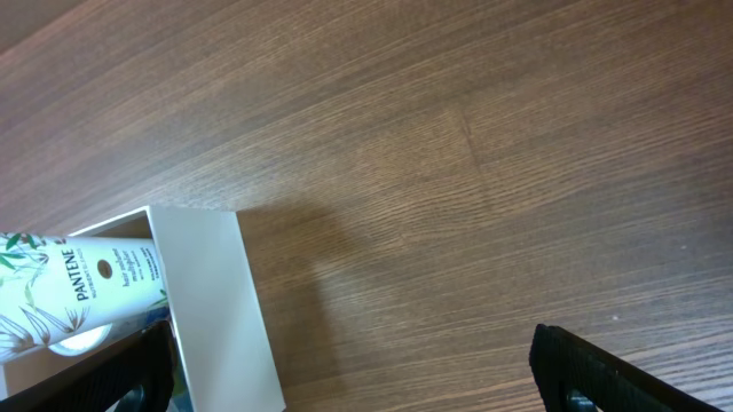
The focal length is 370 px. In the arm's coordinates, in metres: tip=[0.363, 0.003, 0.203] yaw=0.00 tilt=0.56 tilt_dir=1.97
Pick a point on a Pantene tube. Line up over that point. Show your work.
Pantene tube: pixel (80, 282)
Spot straight below the gripper: (425, 268)
Error right in the image ≈ -0.178 m
Error up in the image ≈ -0.001 m
Image right, in the arm's axes = (cos(yaw), sin(yaw)) = (cos(0.00), sin(0.00)) = (1.000, 0.000)
Image up, in the arm's axes = (-sin(yaw), cos(yaw)) = (0.000, 1.000)
Move = error right * image right + error up * image up = -0.178 * (1.000, 0.000) + (-0.001) * (0.000, 1.000) = (-0.178, -0.001) m
Goal = tip + move = (0.363, 0.003) + (-0.178, -0.001) = (0.185, 0.002) m
Distance to move = sqrt((-0.178)^2 + (-0.001)^2) = 0.178 m
Lined up already (within 0.02 m)? 0.178 >= 0.02, so no
